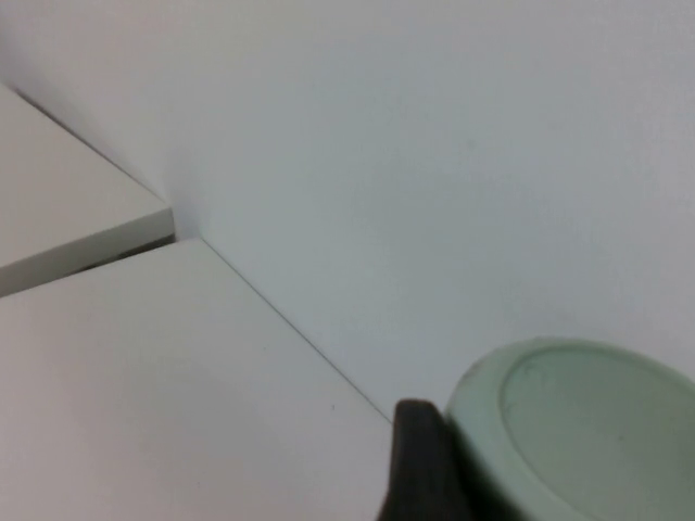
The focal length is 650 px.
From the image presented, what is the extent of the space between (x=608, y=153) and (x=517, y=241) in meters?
0.060

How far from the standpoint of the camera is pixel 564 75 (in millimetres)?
244

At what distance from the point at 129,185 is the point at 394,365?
15.80 inches

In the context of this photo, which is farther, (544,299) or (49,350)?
(49,350)

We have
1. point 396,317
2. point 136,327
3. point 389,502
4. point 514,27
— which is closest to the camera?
point 389,502

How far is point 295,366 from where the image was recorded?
0.496 m

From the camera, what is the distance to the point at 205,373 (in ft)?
1.611

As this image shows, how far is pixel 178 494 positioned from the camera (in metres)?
0.409

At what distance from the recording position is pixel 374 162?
353mm

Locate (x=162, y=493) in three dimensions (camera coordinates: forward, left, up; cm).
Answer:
(40.8, 10.9, -13.9)

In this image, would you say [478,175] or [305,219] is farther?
[305,219]

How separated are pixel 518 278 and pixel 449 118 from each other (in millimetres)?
79

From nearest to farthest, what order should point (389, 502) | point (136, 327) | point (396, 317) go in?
1. point (389, 502)
2. point (396, 317)
3. point (136, 327)

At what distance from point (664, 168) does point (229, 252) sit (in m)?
0.390

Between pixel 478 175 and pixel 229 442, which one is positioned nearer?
pixel 478 175

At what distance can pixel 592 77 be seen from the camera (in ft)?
0.772

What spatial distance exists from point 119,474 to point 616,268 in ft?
1.047

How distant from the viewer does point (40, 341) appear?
495mm

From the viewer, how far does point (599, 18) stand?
0.741 ft

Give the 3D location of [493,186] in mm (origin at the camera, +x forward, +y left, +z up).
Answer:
(289, -68, 36)

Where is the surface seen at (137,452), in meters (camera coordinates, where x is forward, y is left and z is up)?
(0.430, 0.131, -0.120)

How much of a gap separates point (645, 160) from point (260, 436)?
0.312m

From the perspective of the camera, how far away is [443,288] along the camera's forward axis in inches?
13.41
